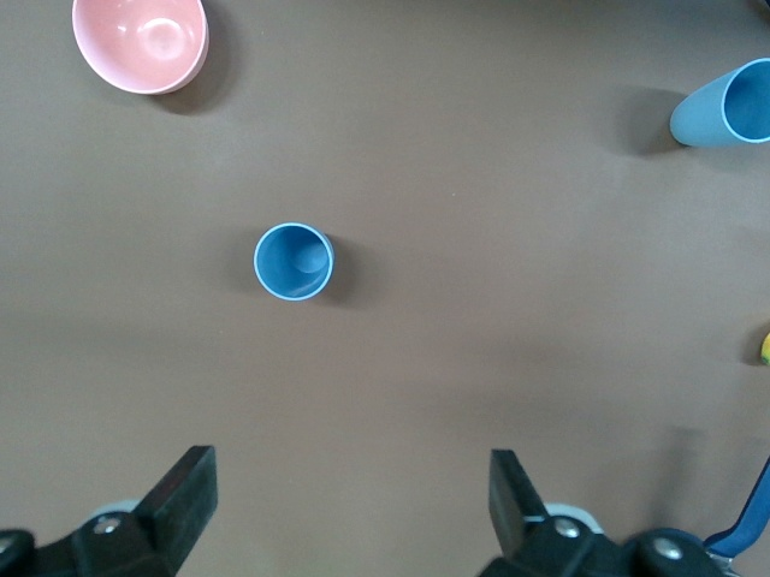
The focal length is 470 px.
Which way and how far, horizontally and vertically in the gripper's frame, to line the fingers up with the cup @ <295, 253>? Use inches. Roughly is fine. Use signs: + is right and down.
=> -4, -2
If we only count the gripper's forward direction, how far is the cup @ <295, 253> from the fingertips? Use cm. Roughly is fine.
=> 42
